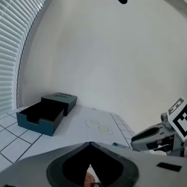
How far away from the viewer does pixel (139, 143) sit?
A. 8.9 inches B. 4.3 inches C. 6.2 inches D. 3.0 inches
C. 6.2 inches

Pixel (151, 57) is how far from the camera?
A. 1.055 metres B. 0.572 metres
B. 0.572 metres

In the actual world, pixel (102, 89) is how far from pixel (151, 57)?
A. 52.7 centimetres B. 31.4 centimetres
A. 52.7 centimetres

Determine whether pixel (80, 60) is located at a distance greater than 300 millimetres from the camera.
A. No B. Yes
B. Yes

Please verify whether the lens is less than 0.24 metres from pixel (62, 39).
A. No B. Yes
A. No

